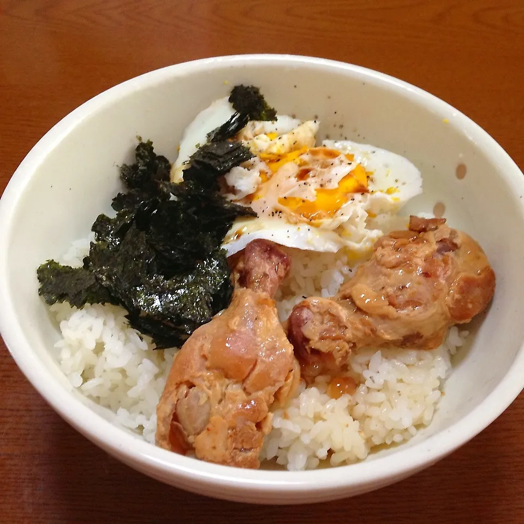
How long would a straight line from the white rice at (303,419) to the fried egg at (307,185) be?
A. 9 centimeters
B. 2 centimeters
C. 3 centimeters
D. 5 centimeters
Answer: A
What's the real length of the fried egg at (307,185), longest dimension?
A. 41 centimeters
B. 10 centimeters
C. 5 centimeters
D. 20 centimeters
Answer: B
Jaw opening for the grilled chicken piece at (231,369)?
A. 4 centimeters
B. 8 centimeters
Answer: A
